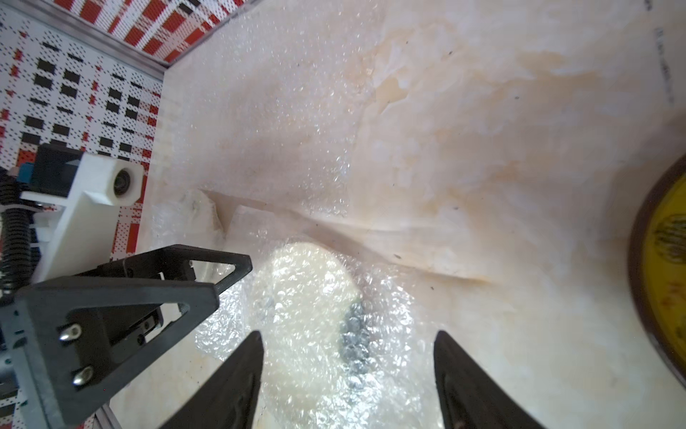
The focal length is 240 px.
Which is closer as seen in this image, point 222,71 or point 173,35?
point 222,71

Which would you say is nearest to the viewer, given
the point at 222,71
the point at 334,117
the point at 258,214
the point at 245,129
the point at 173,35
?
the point at 334,117

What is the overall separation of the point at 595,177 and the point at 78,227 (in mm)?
323

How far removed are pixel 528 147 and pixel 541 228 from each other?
0.051 metres

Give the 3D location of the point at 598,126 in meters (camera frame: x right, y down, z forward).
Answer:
(0.154, -0.048, 0.144)

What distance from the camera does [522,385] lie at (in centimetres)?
14.6

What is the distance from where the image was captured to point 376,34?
246 millimetres

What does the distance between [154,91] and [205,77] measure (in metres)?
0.299

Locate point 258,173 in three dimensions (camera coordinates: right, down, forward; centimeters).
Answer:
(-11.1, -4.6, 31.5)

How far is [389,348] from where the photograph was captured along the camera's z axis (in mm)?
191

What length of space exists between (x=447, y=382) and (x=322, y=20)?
351mm

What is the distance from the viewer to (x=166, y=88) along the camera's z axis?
22.17 inches

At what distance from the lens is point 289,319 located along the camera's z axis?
0.810 feet

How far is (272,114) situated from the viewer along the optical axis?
12.58 inches

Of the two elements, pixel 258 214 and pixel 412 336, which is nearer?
pixel 412 336

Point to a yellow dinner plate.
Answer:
(665, 274)

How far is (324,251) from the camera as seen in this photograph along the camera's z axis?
0.238 metres

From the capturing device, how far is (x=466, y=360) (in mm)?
77
